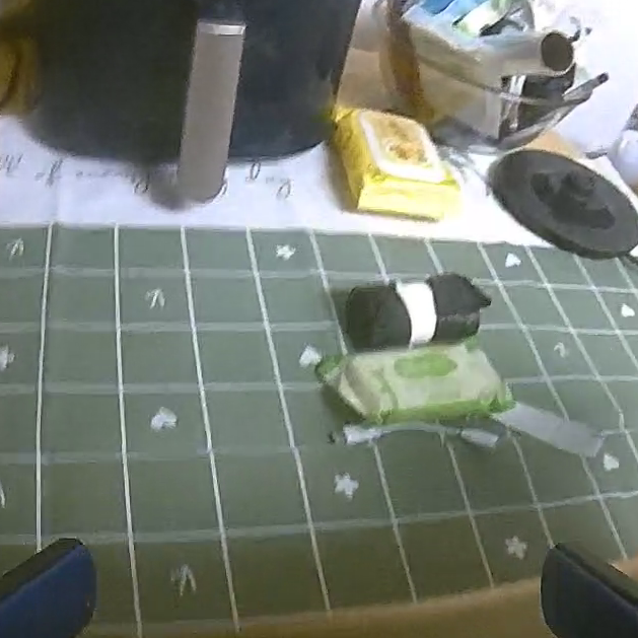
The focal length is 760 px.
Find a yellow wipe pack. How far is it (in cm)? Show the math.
Location: (392, 162)
Edge pixels: (333, 156), (451, 172)
Size in the image = √((451 - 333)² + (172 - 156)²) = 119 px
Actual size ≈ 9.9 cm
Distance from the camera = focal length × actual size / size in the image = 760 × 9.9 / 119 = 63.2 cm
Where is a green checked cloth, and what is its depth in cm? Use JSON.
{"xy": [125, 411], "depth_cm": 42.5}
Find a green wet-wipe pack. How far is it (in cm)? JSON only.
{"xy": [415, 385], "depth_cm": 45.4}
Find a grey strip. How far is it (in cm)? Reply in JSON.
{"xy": [546, 429], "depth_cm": 49.0}
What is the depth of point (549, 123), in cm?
66.0
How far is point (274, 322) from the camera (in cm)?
49.8
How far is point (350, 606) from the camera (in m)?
0.380
